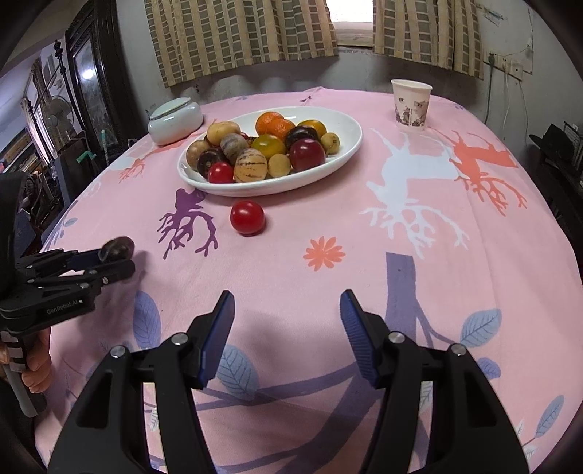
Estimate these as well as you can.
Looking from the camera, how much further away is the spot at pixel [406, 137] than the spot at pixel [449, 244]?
My estimate is 12.7 centimetres.

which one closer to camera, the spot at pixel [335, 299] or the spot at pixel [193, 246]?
The spot at pixel [335, 299], I think.

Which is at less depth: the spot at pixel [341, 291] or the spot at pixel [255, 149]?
That would be the spot at pixel [341, 291].

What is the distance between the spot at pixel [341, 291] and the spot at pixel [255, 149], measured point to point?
Looks like 16.8 centimetres.

